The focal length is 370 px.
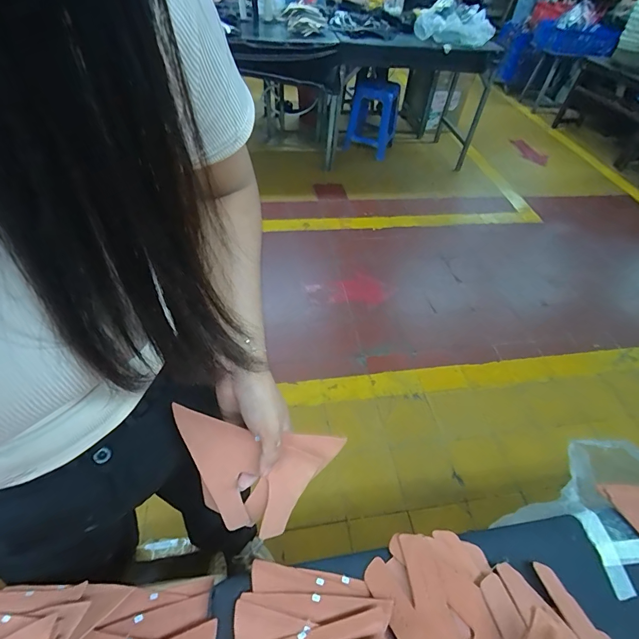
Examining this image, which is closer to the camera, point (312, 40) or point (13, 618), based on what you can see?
point (13, 618)

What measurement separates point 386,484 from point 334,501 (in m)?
0.188

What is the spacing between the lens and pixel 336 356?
1527mm

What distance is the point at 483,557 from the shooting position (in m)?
0.437

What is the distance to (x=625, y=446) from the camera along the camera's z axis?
2.040ft

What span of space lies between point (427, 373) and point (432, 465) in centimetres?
36.3

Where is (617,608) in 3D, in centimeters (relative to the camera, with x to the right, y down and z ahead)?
(34.3, 33.3, 43.0)

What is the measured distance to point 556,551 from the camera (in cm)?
45.1

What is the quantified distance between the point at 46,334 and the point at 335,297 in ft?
5.181

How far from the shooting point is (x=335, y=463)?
126.8 cm

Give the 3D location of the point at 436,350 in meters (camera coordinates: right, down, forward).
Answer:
(0.509, 0.134, 1.627)

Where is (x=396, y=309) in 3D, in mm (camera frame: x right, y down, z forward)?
(366, -48, 1775)

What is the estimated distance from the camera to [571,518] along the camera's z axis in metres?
0.487

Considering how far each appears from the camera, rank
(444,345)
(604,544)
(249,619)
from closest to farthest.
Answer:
(249,619) → (604,544) → (444,345)

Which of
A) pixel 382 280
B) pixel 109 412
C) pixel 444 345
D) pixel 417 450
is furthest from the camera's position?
pixel 382 280

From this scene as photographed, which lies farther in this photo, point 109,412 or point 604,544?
point 604,544

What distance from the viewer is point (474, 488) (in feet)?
4.023

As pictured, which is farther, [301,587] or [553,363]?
[553,363]

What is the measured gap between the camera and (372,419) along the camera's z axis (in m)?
1.377

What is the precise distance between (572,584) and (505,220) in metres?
2.216

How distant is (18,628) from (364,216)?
2117 mm

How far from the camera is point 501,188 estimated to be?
2475 millimetres

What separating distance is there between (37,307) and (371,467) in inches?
49.03
